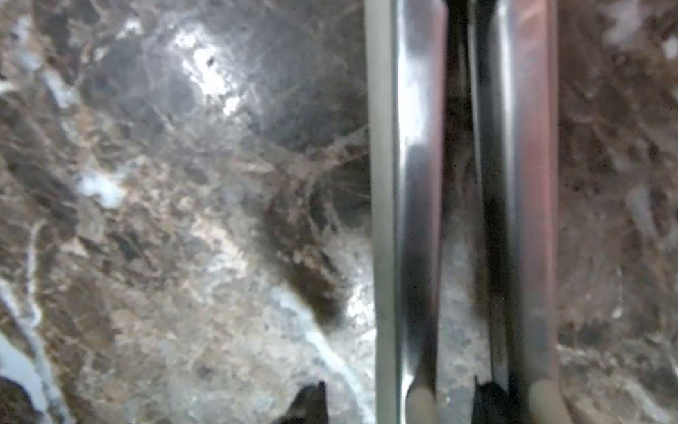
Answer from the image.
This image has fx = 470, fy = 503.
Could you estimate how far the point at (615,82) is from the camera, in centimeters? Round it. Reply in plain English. The point at (615,82) appears at a camera distance of 8cm.
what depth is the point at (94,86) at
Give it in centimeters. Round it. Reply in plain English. The estimated depth of the point at (94,86) from the camera is 9cm.
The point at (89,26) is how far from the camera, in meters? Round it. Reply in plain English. Looking through the camera, the point at (89,26) is about 0.09m away.
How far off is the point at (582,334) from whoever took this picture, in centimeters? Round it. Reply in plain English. The z-distance from the camera to the point at (582,334) is 11cm.
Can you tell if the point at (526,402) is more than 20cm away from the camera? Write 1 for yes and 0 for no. 0
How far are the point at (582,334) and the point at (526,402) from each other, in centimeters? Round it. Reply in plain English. Taking depth into account, the point at (582,334) and the point at (526,402) are 3cm apart.
